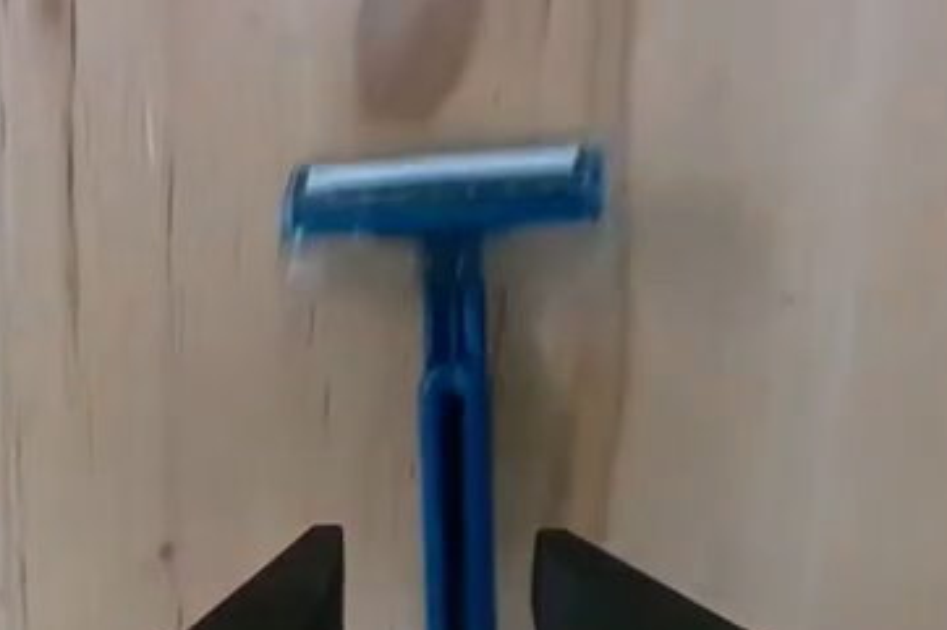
<question>Measure the gap from the fingertips to the blue razor. (in cm) A rough figure will do. Return JSON.</question>
<answer>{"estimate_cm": 5}</answer>
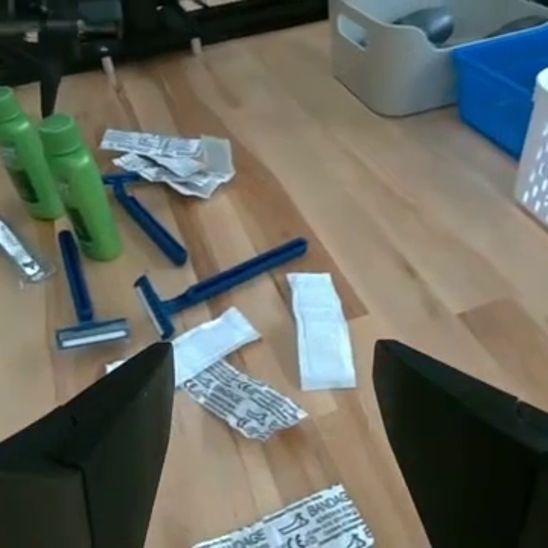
<question>Measure the gap from the fingertips to the small green bottle at <14, 134>. (in cm) A rough figure will do. Return JSON.</question>
<answer>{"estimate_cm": 29}</answer>
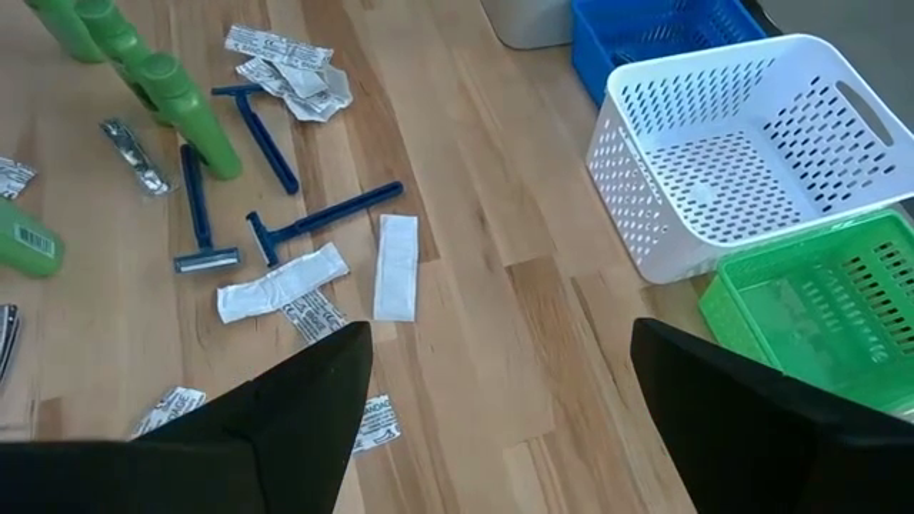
<question>Measure the gap from the fingertips to the ribbed green cap at <163, 73>. (in cm) A rough figure will do. Return JSON.</question>
<answer>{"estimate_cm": 29}</answer>
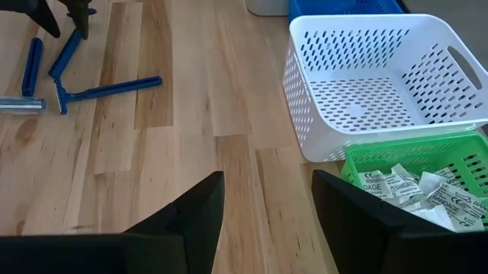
<question>Measure the gap from the fingertips to the white basket at <378, 86>. (in cm) A rough figure will do. Return JSON.</question>
<answer>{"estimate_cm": 30}</answer>
